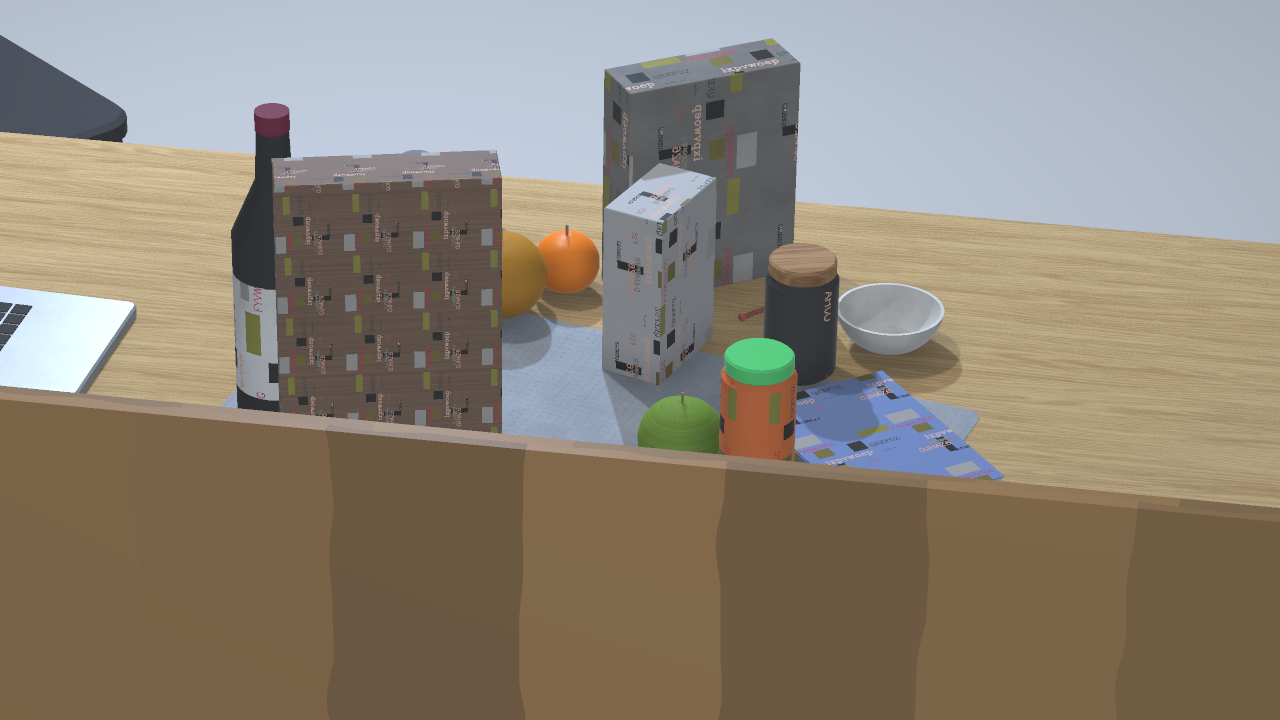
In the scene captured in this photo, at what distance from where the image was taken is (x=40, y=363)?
12.210 ft

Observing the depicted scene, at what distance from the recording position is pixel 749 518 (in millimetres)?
3122

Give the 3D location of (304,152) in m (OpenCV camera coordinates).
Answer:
(-0.446, -0.276, 5.541)

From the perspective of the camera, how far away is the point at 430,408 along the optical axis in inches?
138.55

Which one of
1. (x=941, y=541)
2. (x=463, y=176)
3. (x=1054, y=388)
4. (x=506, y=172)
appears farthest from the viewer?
(x=506, y=172)

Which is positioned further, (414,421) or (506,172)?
(506,172)

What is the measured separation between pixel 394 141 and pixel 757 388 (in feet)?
7.153

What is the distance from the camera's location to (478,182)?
3.419 meters

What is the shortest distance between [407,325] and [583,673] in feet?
1.332

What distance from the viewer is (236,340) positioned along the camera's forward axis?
3612mm

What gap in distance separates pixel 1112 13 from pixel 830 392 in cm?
239.4

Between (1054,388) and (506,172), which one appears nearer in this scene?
(1054,388)

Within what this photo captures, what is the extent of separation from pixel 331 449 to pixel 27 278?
0.820 metres

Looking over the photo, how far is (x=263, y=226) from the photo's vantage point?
3541 mm

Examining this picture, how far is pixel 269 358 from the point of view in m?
3.594

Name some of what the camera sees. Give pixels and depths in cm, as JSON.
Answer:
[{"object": "bowl", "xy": [889, 317], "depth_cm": 382.6}]

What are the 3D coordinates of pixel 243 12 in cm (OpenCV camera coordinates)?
(-56.3, -49.4, 592.0)

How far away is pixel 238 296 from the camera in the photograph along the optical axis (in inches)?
141.04
